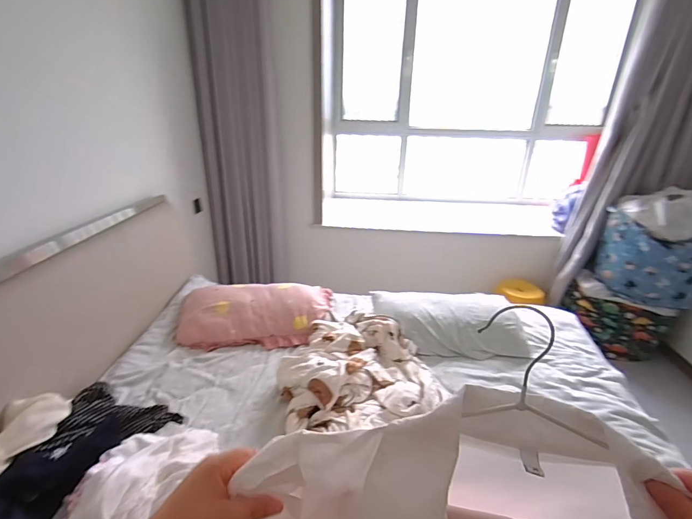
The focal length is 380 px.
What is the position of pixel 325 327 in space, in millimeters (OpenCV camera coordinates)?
(-89, 294, 1627)

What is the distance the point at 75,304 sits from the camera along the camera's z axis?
50.53 inches

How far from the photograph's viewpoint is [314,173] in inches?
105.04

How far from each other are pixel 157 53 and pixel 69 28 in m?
0.836

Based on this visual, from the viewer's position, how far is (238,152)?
2.497 metres

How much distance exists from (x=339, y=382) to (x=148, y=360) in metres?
0.790

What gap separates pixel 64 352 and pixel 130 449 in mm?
398

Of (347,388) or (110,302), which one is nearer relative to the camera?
(347,388)

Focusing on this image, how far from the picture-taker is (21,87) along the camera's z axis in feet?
3.749

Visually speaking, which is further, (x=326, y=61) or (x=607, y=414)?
(x=326, y=61)

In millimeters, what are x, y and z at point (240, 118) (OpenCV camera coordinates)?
(-673, -894, 2405)

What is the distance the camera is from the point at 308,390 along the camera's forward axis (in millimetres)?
1265

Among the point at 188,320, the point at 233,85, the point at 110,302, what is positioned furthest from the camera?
the point at 233,85

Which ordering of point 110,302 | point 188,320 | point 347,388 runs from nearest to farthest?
point 347,388, point 110,302, point 188,320

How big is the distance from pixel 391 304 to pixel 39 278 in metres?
1.348

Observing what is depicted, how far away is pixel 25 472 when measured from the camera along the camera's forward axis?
0.953m

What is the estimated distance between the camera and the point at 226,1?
2.176 m

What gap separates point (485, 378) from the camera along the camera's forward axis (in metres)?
1.472

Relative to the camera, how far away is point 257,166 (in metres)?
2.534

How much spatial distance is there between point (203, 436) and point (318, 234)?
6.011 ft

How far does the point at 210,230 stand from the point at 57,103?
1.394m

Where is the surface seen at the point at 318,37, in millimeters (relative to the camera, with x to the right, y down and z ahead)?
(-171, -1371, 2357)
